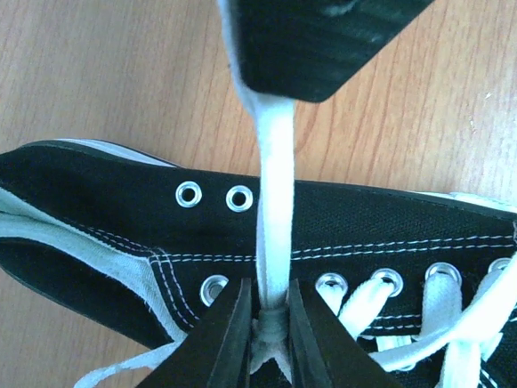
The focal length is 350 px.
how far left-right is the metal eyelet seen at (189, 192) relative to the hand
a) 2.8 cm left
b) 2.8 cm right
a
I want to know how far the shoe seen at (104, 227) is from the camera.
a) 20.1 cm
b) 11.9 cm
b
Ignoring left-right and up-down, how far ahead of the fingers along the approach axis is the metal eyelet seen at (189, 192)?
a) 1.5 cm
b) 0.7 cm
c) 3.3 cm
c
The gripper needs to line up with the shoe seen at (104, 227); what side-to-side move does that take?
a) 5.7 cm left
b) 5.7 cm right
a
Would the jaws have to travel up or down in the wrist-cam image to be aimed directly at the metal eyelet seen at (189, 192)?
a) up
b) down
a
